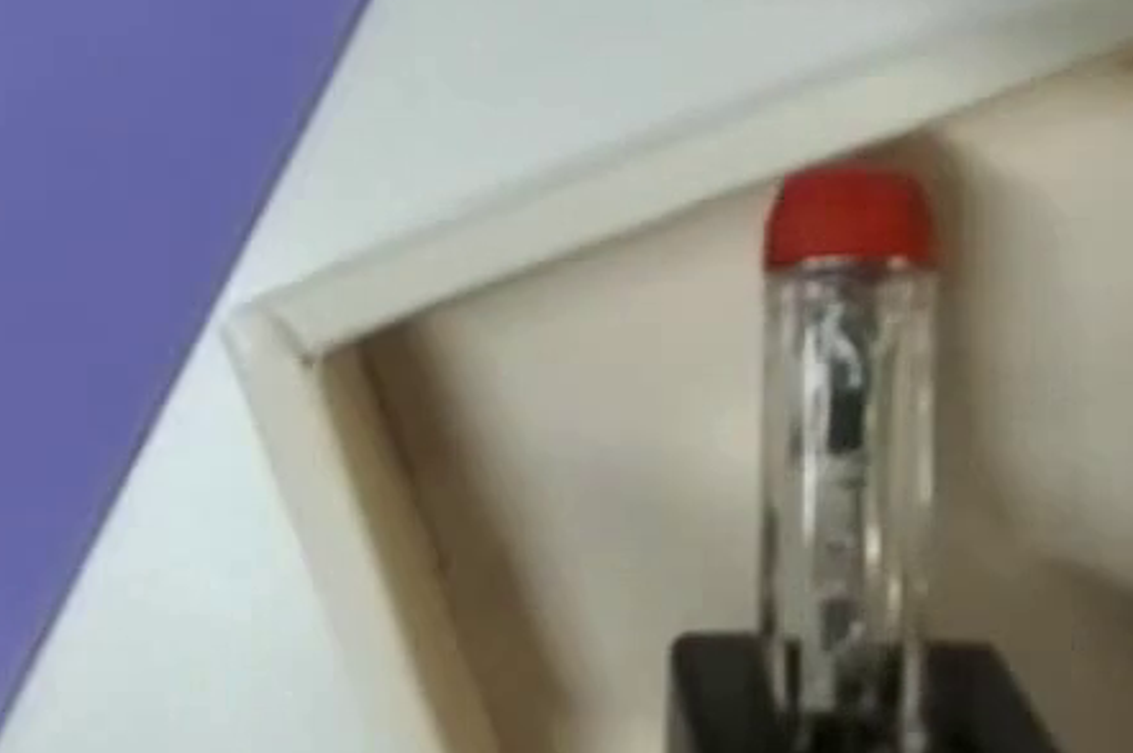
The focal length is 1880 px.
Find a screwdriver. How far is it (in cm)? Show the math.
Location: (849, 421)
Endpoints: (761, 562), (927, 565)
Span in pixels = √((927 - 761)² + (565 - 562)²) = 166 px
Real span ≈ 1.5 cm
Depth = focal length × real span / span in pixels = 1880 × 1.5 / 166 = 17.0 cm
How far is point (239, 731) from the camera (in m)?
0.210
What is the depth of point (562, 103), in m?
0.194
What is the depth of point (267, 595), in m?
0.207
